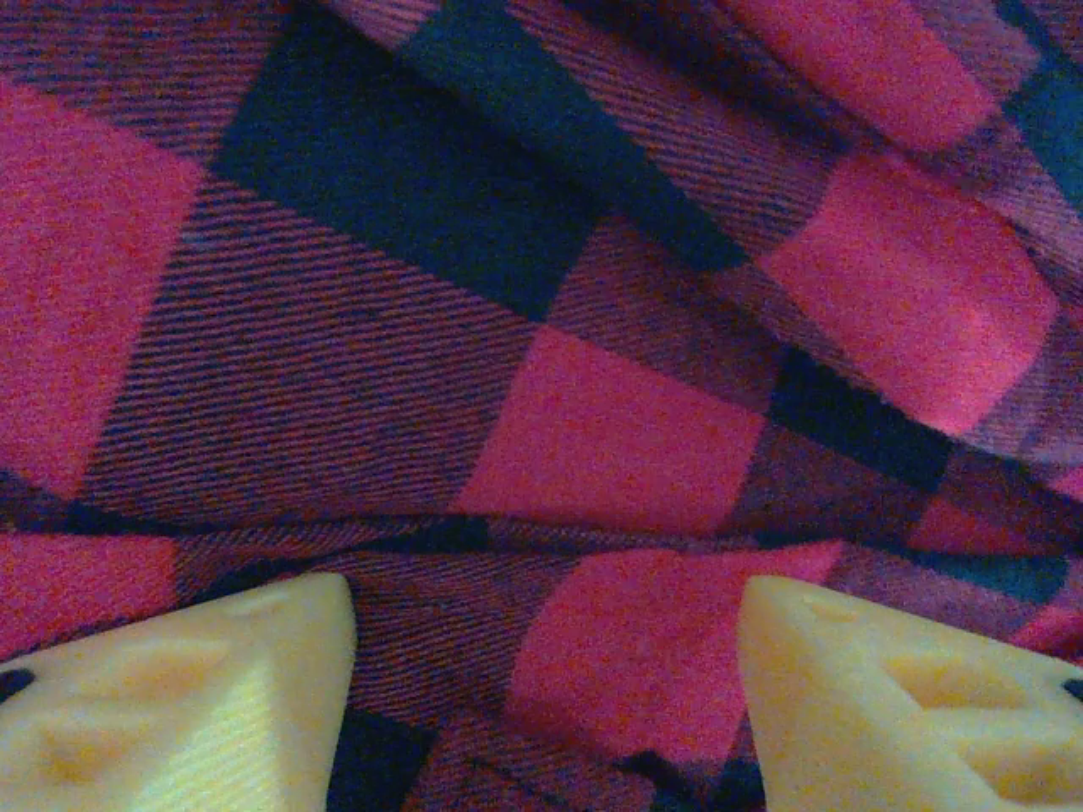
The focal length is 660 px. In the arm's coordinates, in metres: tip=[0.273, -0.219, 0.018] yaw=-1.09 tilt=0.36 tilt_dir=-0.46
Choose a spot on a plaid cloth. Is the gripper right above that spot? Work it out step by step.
Plaid cloth: pixel (550, 320)
Where the gripper would land: (545, 609)
Error right in the picture ~ 0.001 m
Error up in the picture ~ 0.041 m
Picture right, in the arm's axes = (cos(yaw), sin(yaw)) = (cos(-1.09), sin(-1.09)) = (0.462, -0.887)
Picture up, in the arm's axes = (-sin(yaw), cos(yaw)) = (0.887, 0.462)
Move = error right * picture right + error up * picture up = 0.001 * (0.462, -0.887) + 0.041 * (0.887, 0.462) = (0.037, 0.018) m
Goal = tip + move = (0.273, -0.219) + (0.037, 0.018) = (0.310, -0.201) m
Distance to move = sqrt(0.037**2 + 0.018**2) = 0.041 m
Lined up (within 0.02 m)? 0.041 >= 0.02, so no
